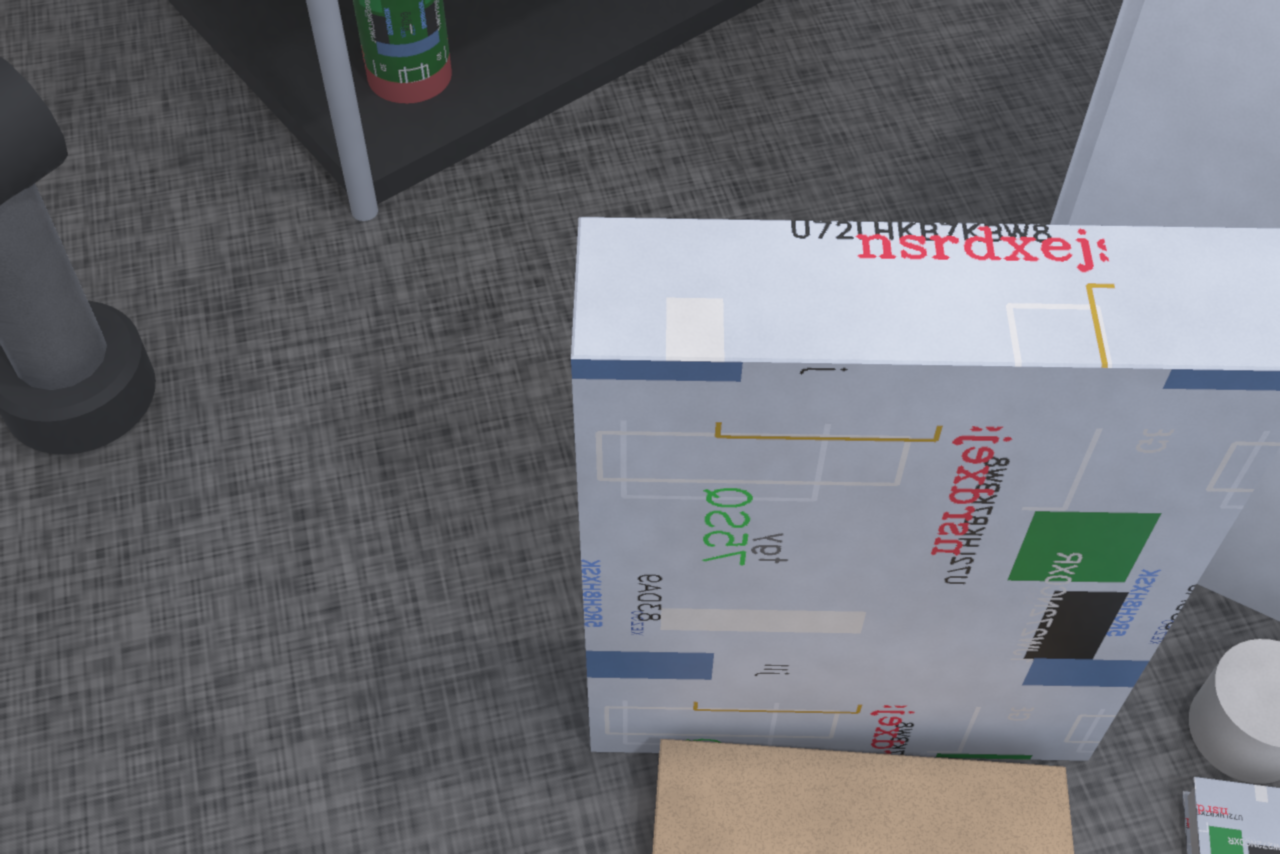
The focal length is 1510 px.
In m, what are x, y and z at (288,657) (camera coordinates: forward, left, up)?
(0.668, 0.155, -0.102)

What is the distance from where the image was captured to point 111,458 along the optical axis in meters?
0.729

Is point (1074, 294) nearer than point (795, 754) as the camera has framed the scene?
Yes

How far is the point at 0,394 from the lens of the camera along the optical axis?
708 mm

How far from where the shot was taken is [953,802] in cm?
60.0

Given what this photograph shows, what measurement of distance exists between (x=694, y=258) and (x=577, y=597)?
277 millimetres

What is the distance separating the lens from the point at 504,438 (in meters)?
0.738

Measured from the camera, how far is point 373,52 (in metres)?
0.827

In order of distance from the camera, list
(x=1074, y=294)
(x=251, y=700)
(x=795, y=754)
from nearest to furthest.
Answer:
(x=1074, y=294)
(x=795, y=754)
(x=251, y=700)

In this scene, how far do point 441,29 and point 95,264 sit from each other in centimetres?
22.5

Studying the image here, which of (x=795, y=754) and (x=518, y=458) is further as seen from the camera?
(x=518, y=458)

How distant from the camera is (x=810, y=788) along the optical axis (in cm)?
60.4

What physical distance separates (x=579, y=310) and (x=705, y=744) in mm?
248

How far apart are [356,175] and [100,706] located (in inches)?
11.87

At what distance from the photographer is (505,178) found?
0.841 meters

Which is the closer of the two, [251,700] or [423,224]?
[251,700]

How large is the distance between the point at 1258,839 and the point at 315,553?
16.64 inches

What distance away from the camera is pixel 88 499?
71.6 centimetres

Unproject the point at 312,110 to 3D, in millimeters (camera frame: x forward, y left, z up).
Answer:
(847, 184, 178)

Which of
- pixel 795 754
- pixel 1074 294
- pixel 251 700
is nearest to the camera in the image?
pixel 1074 294

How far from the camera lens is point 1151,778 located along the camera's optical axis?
637mm

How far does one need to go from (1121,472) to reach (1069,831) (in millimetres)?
196

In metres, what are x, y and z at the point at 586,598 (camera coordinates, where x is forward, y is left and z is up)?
(0.534, 0.019, -0.061)
